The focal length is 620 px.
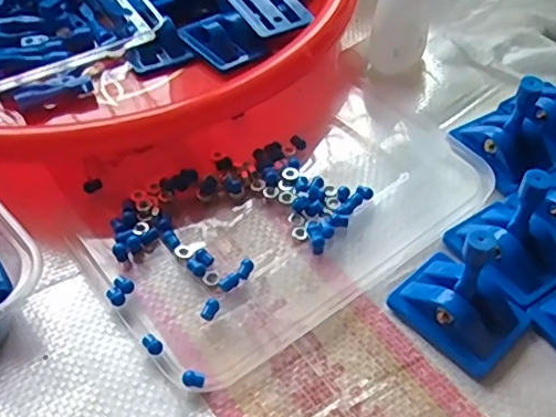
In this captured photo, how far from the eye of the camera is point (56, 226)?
267 millimetres

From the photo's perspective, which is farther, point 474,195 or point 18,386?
point 474,195

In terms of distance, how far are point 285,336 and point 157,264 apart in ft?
0.203

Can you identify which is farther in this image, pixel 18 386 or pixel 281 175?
pixel 281 175

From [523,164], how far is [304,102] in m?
0.110

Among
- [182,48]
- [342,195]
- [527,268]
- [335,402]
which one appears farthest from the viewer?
[182,48]

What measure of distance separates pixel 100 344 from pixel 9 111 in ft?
0.469

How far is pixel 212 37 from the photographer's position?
33.3 centimetres

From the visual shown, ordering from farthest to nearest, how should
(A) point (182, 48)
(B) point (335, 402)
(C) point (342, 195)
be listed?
(A) point (182, 48), (C) point (342, 195), (B) point (335, 402)

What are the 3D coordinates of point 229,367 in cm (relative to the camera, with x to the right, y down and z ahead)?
(-1.7, 5.7, 22.2)

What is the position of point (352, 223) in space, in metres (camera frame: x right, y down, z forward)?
(0.032, 0.007, 0.265)

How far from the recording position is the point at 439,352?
22.7cm

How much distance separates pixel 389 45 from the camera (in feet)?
1.086

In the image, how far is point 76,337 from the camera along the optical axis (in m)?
0.231

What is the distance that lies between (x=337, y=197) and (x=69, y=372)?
0.128 meters

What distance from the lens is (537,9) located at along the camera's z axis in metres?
0.361

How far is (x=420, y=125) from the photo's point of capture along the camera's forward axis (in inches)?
12.07

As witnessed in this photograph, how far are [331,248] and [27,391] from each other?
12.7 cm

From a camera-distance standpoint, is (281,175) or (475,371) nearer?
(475,371)

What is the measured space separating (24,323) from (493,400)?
174 millimetres

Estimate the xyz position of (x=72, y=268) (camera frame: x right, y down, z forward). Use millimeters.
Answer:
(-84, 24, 253)

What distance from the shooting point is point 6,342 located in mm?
231

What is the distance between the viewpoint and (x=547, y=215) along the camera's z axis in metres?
0.260
